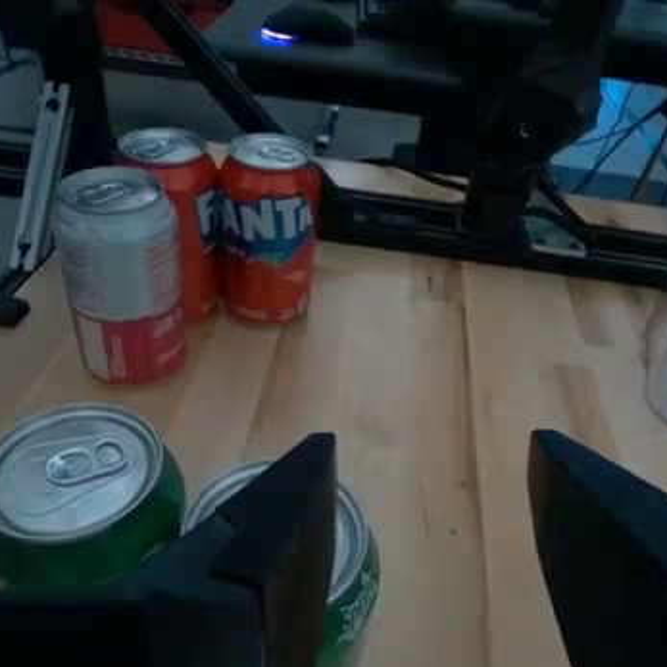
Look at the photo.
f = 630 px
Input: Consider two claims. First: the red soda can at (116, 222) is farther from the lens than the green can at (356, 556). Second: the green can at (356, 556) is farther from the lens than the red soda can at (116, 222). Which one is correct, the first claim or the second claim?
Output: the first claim
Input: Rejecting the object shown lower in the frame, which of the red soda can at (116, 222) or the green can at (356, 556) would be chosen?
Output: the red soda can
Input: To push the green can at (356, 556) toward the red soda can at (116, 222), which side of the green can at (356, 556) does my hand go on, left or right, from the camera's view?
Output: right
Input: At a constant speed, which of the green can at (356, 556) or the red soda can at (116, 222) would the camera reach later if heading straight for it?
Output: the red soda can
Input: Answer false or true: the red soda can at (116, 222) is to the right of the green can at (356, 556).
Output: false
